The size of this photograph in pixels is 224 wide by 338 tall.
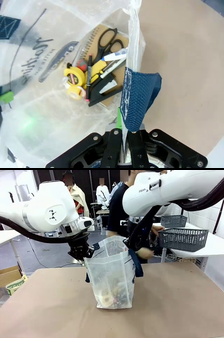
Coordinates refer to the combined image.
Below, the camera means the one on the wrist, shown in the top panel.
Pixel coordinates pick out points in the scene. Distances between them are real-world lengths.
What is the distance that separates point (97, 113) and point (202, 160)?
1.079 ft

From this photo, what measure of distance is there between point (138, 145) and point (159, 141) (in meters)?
0.018

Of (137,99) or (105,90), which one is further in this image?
(105,90)

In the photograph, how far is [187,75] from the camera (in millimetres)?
331

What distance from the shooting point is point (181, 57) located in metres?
0.320

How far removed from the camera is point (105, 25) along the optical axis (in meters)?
0.331

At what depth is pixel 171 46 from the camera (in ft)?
1.038

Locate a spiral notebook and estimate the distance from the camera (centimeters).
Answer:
[93, 42], 34.9 centimeters

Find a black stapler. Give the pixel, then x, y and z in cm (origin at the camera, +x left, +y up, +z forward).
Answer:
(95, 92), at (4.6, -1.8, 34.9)

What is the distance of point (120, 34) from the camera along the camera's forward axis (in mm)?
331

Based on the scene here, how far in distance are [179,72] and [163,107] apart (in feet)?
0.388

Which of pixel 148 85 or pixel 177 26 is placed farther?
pixel 177 26

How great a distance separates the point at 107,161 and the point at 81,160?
22 millimetres

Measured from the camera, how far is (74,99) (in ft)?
1.195

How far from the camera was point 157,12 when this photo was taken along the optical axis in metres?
0.295

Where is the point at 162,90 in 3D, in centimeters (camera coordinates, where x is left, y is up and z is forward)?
(-15.0, -1.1, 35.6)

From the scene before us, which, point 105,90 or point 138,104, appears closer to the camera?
point 138,104

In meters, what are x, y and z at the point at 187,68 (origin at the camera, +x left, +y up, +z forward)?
(-0.219, 0.053, 0.326)

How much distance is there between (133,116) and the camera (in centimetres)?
9.5
